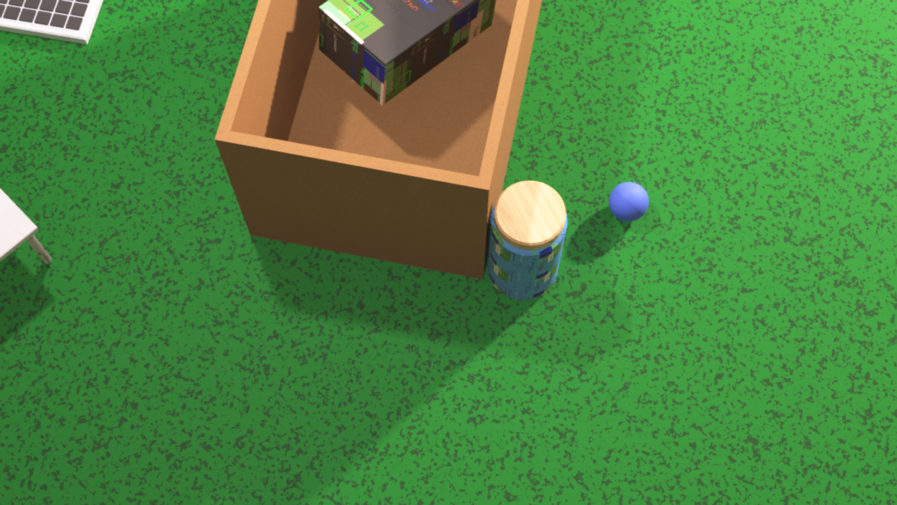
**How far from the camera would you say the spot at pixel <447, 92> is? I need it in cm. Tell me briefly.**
Approximately 142 cm.

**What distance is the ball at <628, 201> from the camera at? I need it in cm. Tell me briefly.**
133 cm.

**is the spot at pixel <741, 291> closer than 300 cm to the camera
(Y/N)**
Y.

